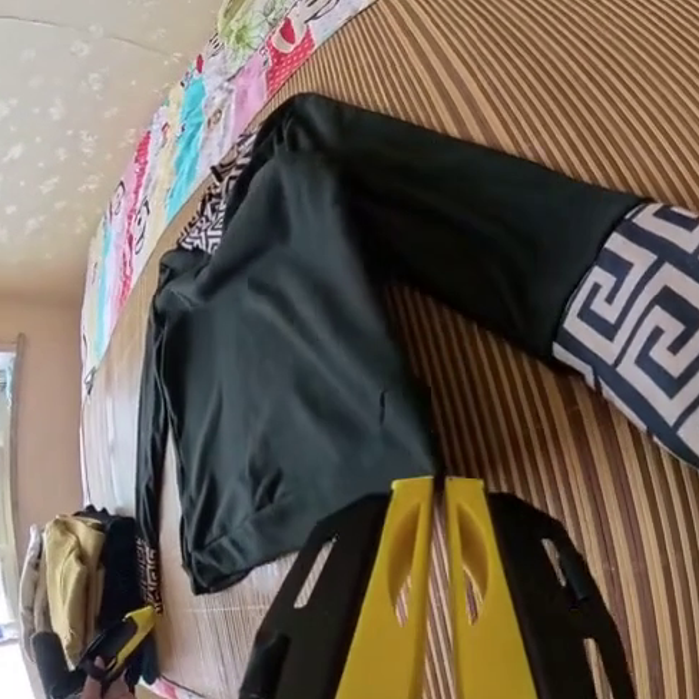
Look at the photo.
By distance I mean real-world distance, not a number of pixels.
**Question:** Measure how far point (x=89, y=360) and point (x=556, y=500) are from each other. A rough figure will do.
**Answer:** It comes to 1656 millimetres.

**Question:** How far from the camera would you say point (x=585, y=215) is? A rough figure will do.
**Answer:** It's 204 millimetres away.

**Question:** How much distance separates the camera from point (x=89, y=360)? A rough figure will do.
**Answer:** Around 1423 millimetres.

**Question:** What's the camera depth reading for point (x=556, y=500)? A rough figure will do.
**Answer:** Its depth is about 190 millimetres.

